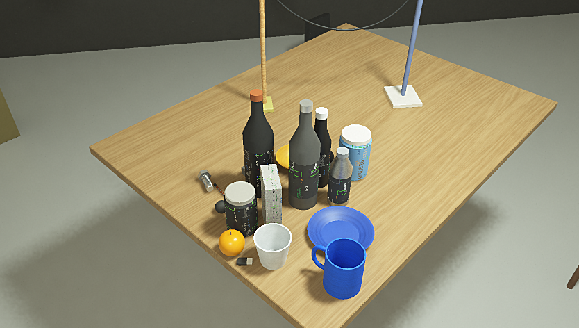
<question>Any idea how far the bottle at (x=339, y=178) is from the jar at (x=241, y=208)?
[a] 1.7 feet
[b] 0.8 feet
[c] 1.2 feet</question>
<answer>b</answer>
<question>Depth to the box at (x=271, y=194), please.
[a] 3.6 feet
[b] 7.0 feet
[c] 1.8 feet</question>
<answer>a</answer>
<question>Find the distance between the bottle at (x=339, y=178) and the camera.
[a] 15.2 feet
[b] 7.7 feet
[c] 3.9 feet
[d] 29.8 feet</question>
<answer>c</answer>
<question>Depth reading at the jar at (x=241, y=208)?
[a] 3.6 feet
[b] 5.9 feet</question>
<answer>a</answer>
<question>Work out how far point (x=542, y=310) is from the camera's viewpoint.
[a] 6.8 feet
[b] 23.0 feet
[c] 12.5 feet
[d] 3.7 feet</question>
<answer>a</answer>
